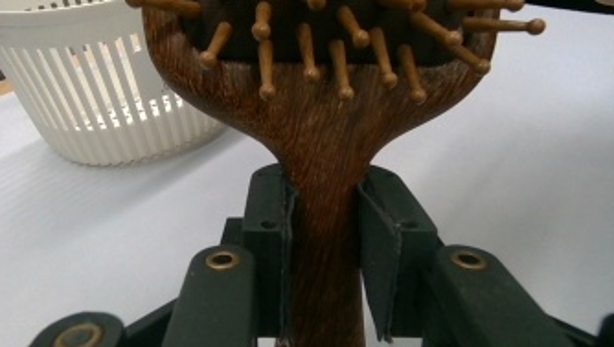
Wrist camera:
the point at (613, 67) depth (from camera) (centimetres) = 34
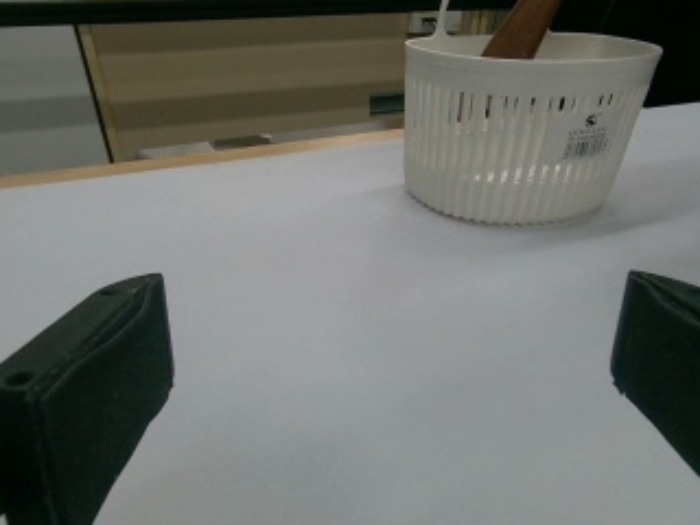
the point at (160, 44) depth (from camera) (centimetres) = 122
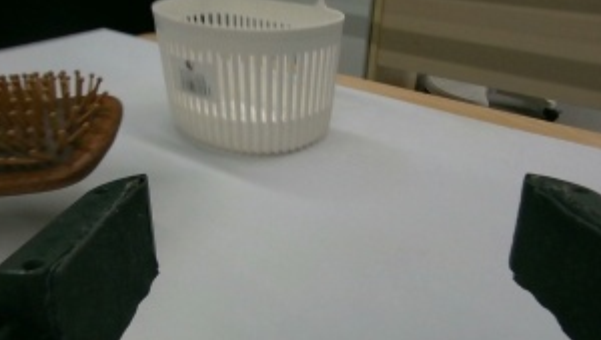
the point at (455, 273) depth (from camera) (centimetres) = 24
